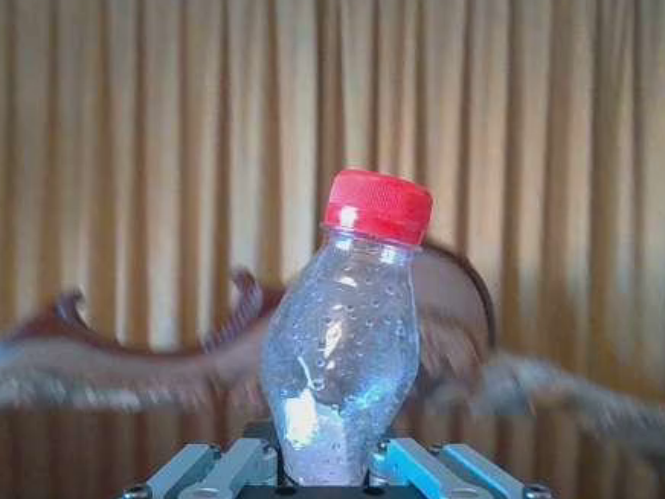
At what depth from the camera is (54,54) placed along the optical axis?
243.0cm

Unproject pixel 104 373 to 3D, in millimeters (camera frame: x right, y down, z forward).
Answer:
(-703, 380, 1770)

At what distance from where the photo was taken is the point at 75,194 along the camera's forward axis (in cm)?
241.1

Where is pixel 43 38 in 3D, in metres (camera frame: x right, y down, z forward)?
(-1.188, -0.867, 2.429)

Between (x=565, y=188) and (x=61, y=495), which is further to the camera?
(x=565, y=188)

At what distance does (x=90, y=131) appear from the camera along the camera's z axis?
2.425 m

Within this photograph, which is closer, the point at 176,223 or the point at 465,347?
the point at 465,347

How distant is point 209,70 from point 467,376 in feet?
5.290

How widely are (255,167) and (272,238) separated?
0.300 metres

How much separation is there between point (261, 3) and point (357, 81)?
0.502 m

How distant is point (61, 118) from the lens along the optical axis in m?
2.421

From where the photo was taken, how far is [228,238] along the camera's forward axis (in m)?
2.444

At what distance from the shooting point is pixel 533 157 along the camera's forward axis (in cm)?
255.7

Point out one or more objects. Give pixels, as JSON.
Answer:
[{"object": "bottle", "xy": [346, 341]}]

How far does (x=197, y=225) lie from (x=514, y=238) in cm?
130.9

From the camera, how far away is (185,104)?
2452 mm

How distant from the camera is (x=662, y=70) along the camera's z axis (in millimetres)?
2590

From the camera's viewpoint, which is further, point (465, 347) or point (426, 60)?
point (426, 60)
